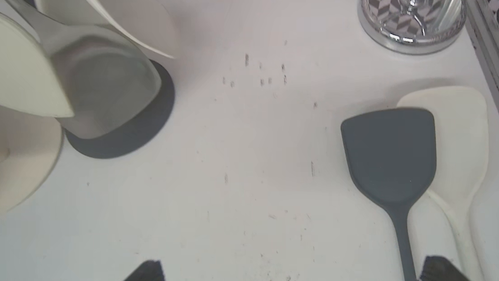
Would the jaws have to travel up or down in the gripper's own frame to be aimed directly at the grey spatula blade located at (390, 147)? Down
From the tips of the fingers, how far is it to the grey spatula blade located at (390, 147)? Roughly 9.4 inches
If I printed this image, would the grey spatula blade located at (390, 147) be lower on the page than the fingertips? No
